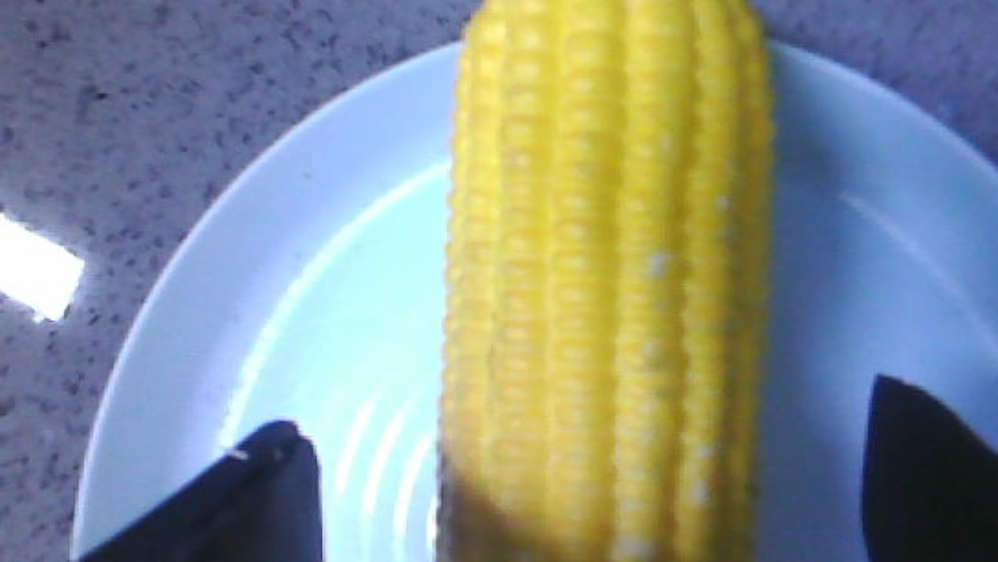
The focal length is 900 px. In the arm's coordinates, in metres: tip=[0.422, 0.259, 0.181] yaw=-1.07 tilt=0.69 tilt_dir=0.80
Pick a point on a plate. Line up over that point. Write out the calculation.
Plate: at (295, 308)
Going straight down, the gripper lands at: (603, 480)
Gap right in the image ~ -0.073 m
Gap up in the image ~ 0.035 m
Image right, in the arm's axes = (cos(yaw), sin(yaw)) = (cos(-1.07), sin(-1.07)) = (0.480, -0.877)
Image up, in the arm's axes = (-sin(yaw), cos(yaw)) = (0.877, 0.480)
Move = gap right * image right + gap up * image up = -0.073 * (0.480, -0.877) + 0.035 * (0.877, 0.480) = (-0.004, 0.081) m
Target = tip + move = (0.422, 0.259) + (-0.004, 0.081) = (0.418, 0.340) m
Distance to move = sqrt((-0.004)**2 + 0.081**2) = 0.081 m
Lined up before the move (within 0.02 m)? 0.081 >= 0.02, so no
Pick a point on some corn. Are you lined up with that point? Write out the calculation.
Corn: at (612, 152)
Going straight down, the gripper lands at: (603, 480)
Gap right in the image ~ 0.004 m
Gap up in the image ~ 0.041 m
Image right, in the arm's axes = (cos(yaw), sin(yaw)) = (cos(-1.07), sin(-1.07)) = (0.480, -0.877)
Image up, in the arm's axes = (-sin(yaw), cos(yaw)) = (0.877, 0.480)
Move = gap right * image right + gap up * image up = 0.004 * (0.480, -0.877) + 0.041 * (0.877, 0.480) = (0.038, 0.016) m
Target = tip + move = (0.422, 0.259) + (0.038, 0.016) = (0.460, 0.275) m
Distance to move = sqrt(0.038**2 + 0.016**2) = 0.041 m
Lined up (within 0.02 m)? 0.041 >= 0.02, so no
